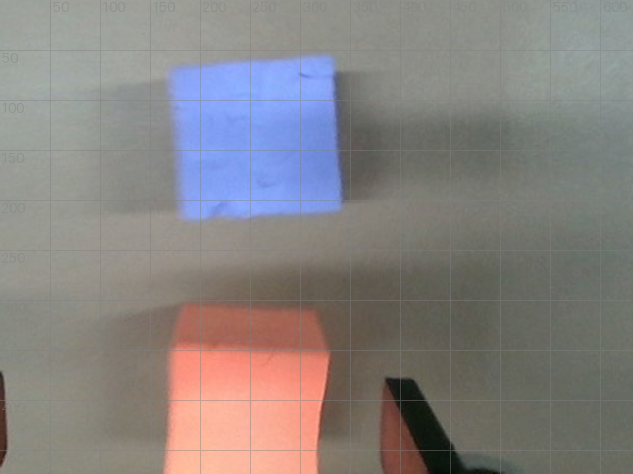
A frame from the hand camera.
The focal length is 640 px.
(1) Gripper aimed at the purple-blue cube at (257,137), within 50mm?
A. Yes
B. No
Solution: B
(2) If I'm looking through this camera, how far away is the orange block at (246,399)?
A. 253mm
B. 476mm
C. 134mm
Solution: A
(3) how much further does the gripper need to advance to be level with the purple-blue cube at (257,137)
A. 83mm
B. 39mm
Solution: A
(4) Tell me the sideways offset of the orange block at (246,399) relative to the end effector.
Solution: 15mm right
